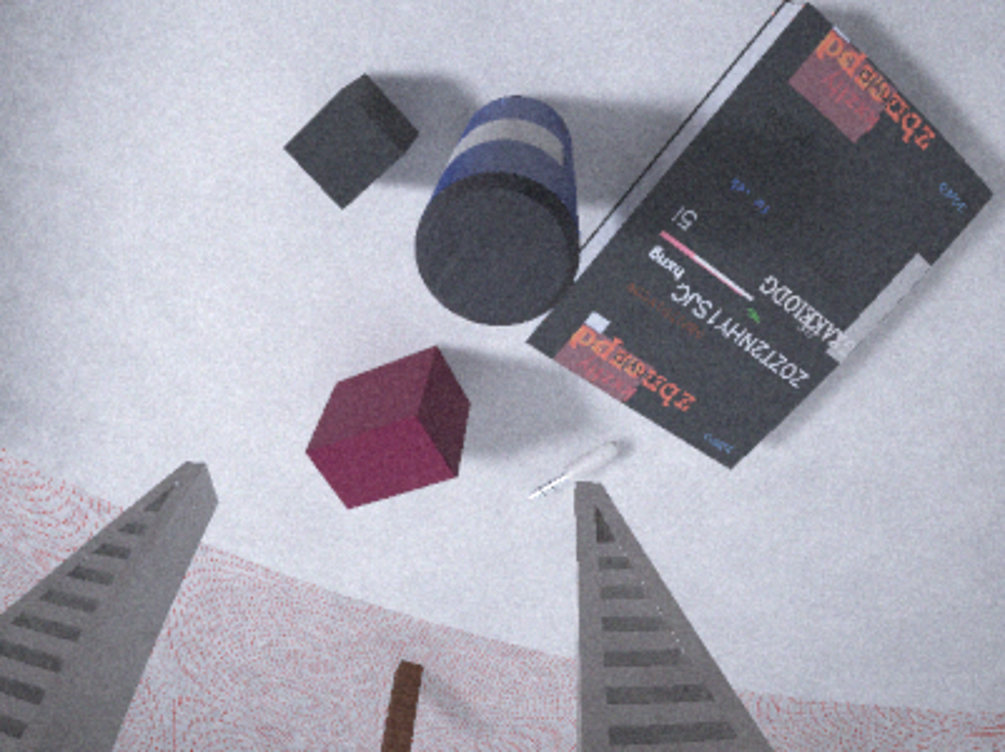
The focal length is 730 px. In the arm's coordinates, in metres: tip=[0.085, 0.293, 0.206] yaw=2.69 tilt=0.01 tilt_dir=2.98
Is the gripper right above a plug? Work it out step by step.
Plug: pixel (580, 467)
Where the gripper would land: (451, 267)
Error right in the image ≈ 0.049 m
Error up in the image ≈ -0.184 m
Image right, in the arm's axes = (cos(yaw), sin(yaw)) = (cos(2.69), sin(2.69)) = (-0.900, 0.436)
Image up, in the arm's axes = (-sin(yaw), cos(yaw)) = (-0.436, -0.900)
Move = error right * image right + error up * image up = 0.049 * (-0.900, 0.436) + (-0.184) * (-0.436, -0.900) = (0.036, 0.187) m
Goal = tip + move = (0.085, 0.293) + (0.036, 0.187) = (0.121, 0.480) m
Length of the move = sqrt(0.036^2 + 0.187^2) = 0.190 m
Lined up (within 0.02 m)? 0.190 >= 0.02, so no
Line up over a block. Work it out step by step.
Block: pixel (392, 429)
Where the gripper would land: (451, 267)
Error right in the image ≈ -0.044 m
Error up in the image ≈ -0.116 m
Image right, in the arm's axes = (cos(yaw), sin(yaw)) = (cos(2.69), sin(2.69)) = (-0.900, 0.436)
Image up, in the arm's axes = (-sin(yaw), cos(yaw)) = (-0.436, -0.900)
Move = error right * image right + error up * image up = -0.044 * (-0.900, 0.436) + (-0.116) * (-0.436, -0.900) = (0.090, 0.085) m
Goal = tip + move = (0.085, 0.293) + (0.090, 0.085) = (0.175, 0.378) m
Length of the move = sqrt(0.090^2 + 0.085^2) = 0.124 m
Lined up already (within 0.02 m)? 0.124 >= 0.02, so no
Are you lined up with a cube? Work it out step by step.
Cube: pixel (352, 141)
Where the gripper would land: (451, 267)
Error right in the image ≈ -0.056 m
Error up in the image ≈ 0.017 m
Image right, in the arm's axes = (cos(yaw), sin(yaw)) = (cos(2.69), sin(2.69)) = (-0.900, 0.436)
Image up, in the arm's axes = (-sin(yaw), cos(yaw)) = (-0.436, -0.900)
Move = error right * image right + error up * image up = -0.056 * (-0.900, 0.436) + 0.017 * (-0.436, -0.900) = (0.043, -0.040) m
Goal = tip + move = (0.085, 0.293) + (0.043, -0.040) = (0.128, 0.253) m
Length of the move = sqrt(0.043^2 + (-0.040)^2) = 0.059 m
Lined up (within 0.02 m)? 0.059 >= 0.02, so no
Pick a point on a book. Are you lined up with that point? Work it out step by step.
Book: pixel (763, 241)
Where the gripper would land: (451, 267)
Error right in the image ≈ 0.131 m
Error up in the image ≈ -0.031 m (measured parallel to the ground, though from here the point appears above the landing spot)
Image right, in the arm's axes = (cos(yaw), sin(yaw)) = (cos(2.69), sin(2.69)) = (-0.900, 0.436)
Image up, in the arm's axes = (-sin(yaw), cos(yaw)) = (-0.436, -0.900)
Move = error right * image right + error up * image up = 0.131 * (-0.900, 0.436) + (-0.031) * (-0.436, -0.900) = (-0.104, 0.085) m
Goal = tip + move = (0.085, 0.293) + (-0.104, 0.085) = (-0.019, 0.378) m
Length of the move = sqrt((-0.104)^2 + 0.085^2) = 0.134 m
Lined up (within 0.02 m)? 0.134 >= 0.02, so no
